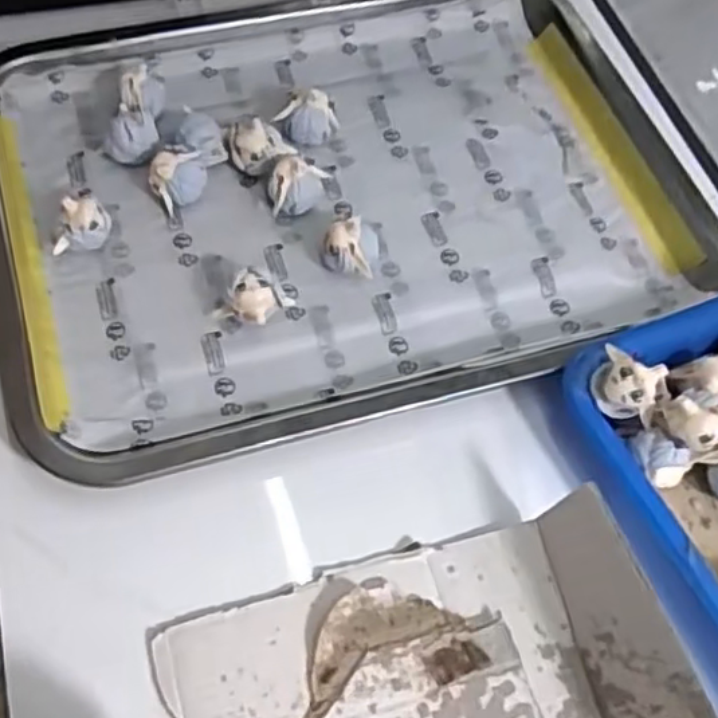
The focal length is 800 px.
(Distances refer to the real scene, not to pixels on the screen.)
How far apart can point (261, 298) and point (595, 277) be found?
172mm

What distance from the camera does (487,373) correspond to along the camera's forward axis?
0.357 metres

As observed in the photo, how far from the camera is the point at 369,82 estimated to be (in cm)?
48.1

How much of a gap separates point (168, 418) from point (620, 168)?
282mm

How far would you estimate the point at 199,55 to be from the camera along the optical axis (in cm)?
47.9

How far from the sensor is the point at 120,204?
0.414 meters

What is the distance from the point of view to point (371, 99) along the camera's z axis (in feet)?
1.548

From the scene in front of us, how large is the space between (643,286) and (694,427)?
0.110 m

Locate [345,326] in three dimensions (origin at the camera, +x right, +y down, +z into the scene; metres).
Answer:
(-0.008, -0.015, 0.386)

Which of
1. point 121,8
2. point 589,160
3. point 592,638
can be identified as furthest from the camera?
point 121,8

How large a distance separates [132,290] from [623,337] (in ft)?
0.755

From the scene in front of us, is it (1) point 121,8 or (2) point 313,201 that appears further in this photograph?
(1) point 121,8

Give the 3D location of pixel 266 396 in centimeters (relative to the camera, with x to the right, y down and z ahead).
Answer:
(-4.3, 1.7, 36.3)

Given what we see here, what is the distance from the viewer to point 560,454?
1.214 ft

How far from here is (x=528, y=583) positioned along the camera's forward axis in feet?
1.086

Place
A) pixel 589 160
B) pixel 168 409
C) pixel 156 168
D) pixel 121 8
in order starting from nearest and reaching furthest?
1. pixel 168 409
2. pixel 156 168
3. pixel 589 160
4. pixel 121 8

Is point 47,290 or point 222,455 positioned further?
point 47,290

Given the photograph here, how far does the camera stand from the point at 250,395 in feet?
1.189

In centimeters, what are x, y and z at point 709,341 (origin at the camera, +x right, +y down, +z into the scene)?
(15.7, -0.8, 38.3)

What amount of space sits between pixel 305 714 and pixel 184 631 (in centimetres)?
5.6

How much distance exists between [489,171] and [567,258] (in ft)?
0.219

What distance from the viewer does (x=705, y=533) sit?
355 millimetres

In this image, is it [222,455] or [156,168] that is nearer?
[222,455]
